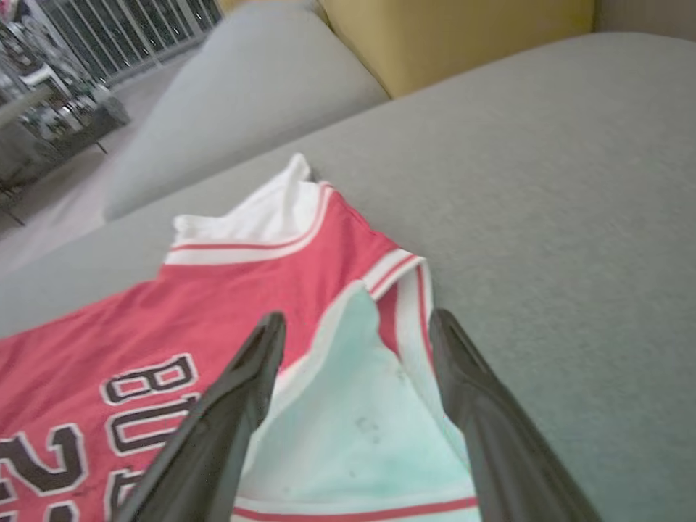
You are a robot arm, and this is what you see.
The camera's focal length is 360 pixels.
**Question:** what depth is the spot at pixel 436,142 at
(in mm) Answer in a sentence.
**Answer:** Along the camera's viewing axis, the spot at pixel 436,142 is 312 mm out.

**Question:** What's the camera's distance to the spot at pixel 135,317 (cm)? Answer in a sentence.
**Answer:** From the viewpoint of this photo, the spot at pixel 135,317 is 26.5 cm away.

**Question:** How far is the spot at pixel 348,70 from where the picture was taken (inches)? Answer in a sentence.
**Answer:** The spot at pixel 348,70 lies at roughly 26.2 in from the camera.

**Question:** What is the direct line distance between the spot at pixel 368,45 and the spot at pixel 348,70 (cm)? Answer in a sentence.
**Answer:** From the spot at pixel 368,45 to the spot at pixel 348,70 it is 6.3 cm.

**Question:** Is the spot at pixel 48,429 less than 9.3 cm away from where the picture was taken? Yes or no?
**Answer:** no

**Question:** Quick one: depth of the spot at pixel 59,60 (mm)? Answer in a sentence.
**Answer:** From the lens, the spot at pixel 59,60 is about 2378 mm away.

